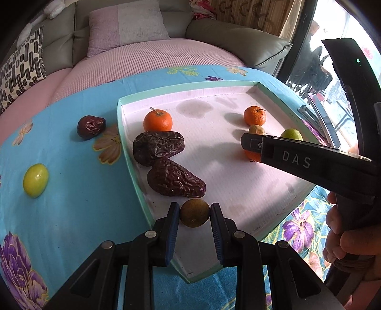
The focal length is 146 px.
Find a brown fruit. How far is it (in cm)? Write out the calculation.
Location: (194, 216)
Opposite edges: (194, 198), (194, 228)
Apparent size = 228 − 198 = 30 px
Physical size ≈ 2.5 cm
Distance = focal length × physical size ÷ apparent size = 146 × 2.5 ÷ 30 = 12.2 cm
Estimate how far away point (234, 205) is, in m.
0.15
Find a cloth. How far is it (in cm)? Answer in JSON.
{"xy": [71, 190], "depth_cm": 12.8}
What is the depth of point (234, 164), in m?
0.17
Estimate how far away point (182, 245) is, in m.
0.12
